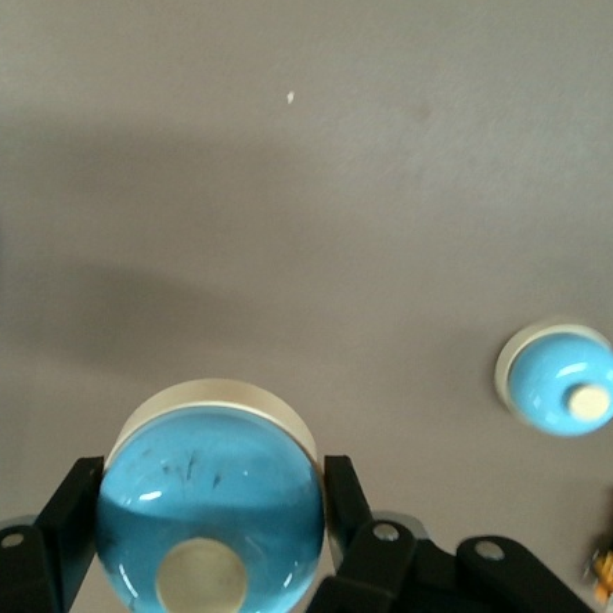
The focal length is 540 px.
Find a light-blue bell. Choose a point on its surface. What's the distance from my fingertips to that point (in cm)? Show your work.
Where the fingertips would meet: pixel (213, 478), depth: about 16.4 cm
Light-blue bell: pixel (559, 378), depth: about 28.1 cm
Forward = object depth - fingertip depth = 28.1 - 16.4 = 11.7 cm
Right of the fingertips: about 17.6 cm
Down from the fingertips: about -0.9 cm
Total distance = sqrt(forward^2 + right^2 + down^2) = sqrt(11.7^2 + 17.6^2 + (-0.9)^2) = 21.2 cm
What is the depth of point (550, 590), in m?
0.09
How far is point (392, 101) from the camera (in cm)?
28.4
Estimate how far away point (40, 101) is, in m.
0.29
